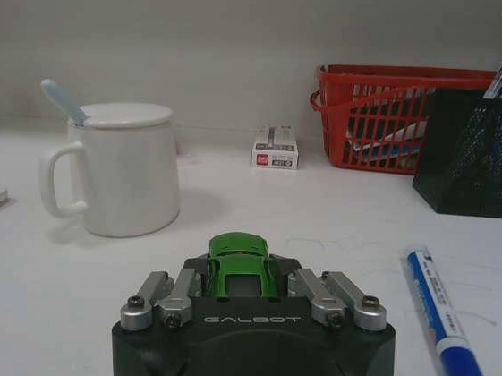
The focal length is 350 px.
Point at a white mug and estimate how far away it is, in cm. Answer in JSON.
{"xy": [123, 151], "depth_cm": 26.2}
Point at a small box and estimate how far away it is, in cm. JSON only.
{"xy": [276, 151], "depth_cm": 43.8}
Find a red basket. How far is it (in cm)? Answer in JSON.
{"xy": [371, 106], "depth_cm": 39.5}
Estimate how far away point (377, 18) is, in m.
0.512
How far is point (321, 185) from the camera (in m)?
0.395
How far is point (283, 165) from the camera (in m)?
0.441
